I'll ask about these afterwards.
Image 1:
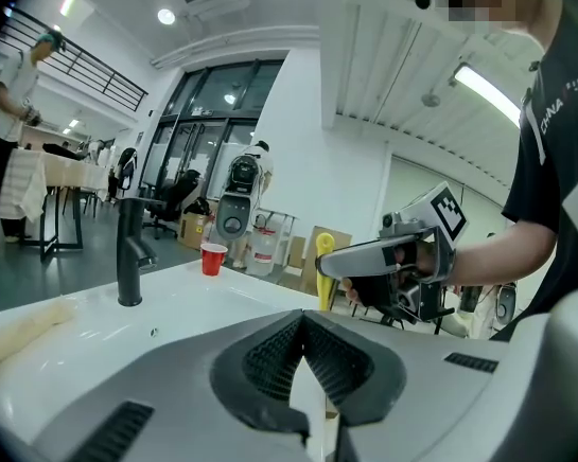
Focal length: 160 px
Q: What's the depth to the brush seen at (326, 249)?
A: ~0.17 metres.
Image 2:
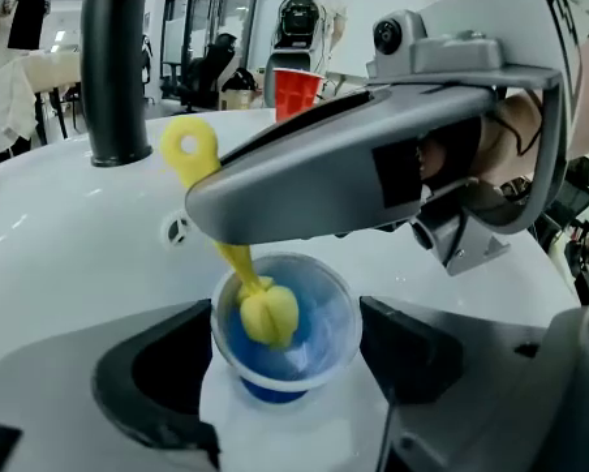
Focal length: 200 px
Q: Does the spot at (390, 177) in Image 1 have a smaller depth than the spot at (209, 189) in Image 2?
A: No.
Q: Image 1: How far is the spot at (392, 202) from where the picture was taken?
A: ~2.35 metres.
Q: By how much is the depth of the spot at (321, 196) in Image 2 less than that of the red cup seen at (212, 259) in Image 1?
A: 0.34 metres.
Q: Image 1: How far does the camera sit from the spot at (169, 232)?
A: ~2.43 metres.
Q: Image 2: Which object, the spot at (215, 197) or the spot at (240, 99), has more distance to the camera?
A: The spot at (240, 99).
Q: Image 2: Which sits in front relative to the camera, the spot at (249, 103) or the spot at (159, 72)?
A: The spot at (249, 103).
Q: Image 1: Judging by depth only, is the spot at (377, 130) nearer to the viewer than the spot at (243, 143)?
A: Yes.
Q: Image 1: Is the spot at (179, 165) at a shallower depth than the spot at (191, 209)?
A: No.
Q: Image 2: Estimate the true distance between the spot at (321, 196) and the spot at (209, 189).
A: ~0.04 metres.
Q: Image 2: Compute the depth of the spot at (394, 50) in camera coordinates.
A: ~0.08 metres.
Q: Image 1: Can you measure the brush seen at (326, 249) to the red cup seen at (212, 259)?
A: ~0.35 metres.
